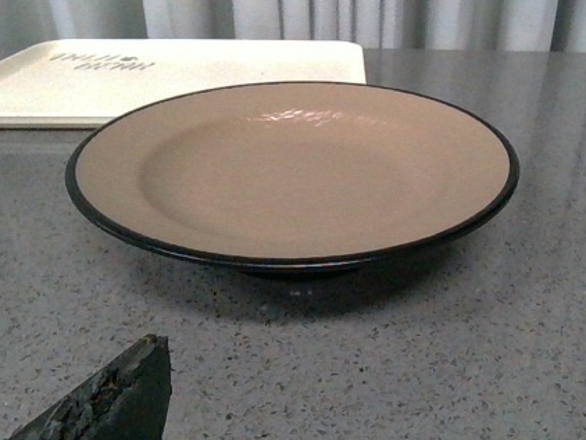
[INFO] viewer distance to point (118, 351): 227 mm.
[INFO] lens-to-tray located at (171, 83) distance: 560 mm.
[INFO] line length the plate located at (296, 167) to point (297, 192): 28 mm.
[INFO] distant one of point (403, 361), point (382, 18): Point (382, 18).
